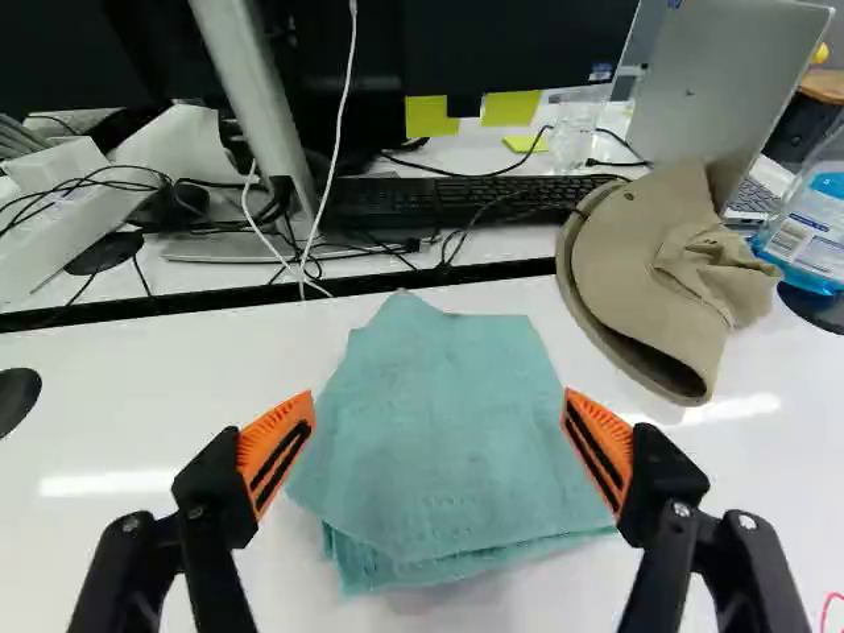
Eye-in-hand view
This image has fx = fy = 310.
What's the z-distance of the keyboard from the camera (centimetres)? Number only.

40.9

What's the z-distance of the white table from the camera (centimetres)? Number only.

27.2

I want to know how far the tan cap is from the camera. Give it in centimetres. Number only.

31.6

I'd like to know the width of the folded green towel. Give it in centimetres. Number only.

20.7

